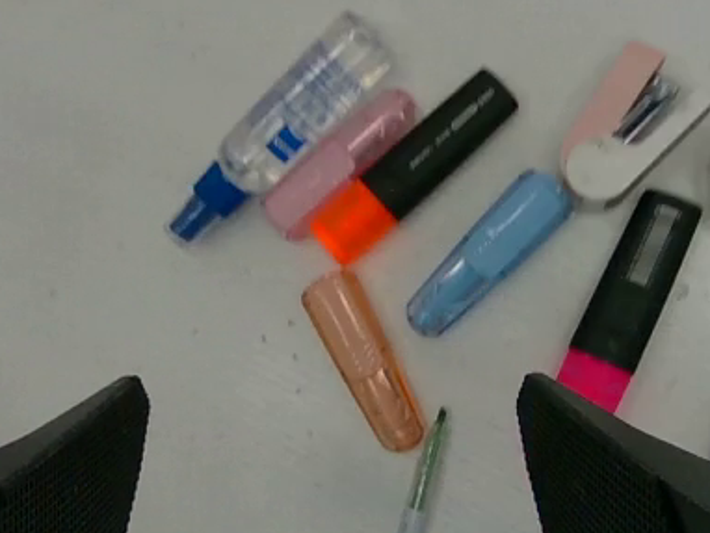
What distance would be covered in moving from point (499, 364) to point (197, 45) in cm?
21.6

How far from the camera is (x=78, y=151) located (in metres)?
0.384

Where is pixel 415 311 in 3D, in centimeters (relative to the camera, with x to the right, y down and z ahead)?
(2.6, 1.9, 31.8)

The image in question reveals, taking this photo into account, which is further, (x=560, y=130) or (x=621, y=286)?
(x=560, y=130)

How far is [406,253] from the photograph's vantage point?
332mm

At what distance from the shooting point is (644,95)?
0.291m

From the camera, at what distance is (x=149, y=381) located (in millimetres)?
362

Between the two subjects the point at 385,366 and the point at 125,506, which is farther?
the point at 385,366

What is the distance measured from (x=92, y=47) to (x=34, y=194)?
8.4 cm

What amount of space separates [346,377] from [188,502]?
0.105 meters

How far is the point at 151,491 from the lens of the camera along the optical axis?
14.02 inches

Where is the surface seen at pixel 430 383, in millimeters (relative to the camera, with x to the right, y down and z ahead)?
(33, 52, 324)

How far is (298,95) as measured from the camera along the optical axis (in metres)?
0.321

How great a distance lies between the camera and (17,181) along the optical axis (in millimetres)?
393

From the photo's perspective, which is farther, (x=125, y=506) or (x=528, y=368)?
(x=528, y=368)

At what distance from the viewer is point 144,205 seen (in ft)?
1.216

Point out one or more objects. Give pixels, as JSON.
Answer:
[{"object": "clear blue-capped tube", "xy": [283, 123]}]

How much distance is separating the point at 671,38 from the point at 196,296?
0.797 ft
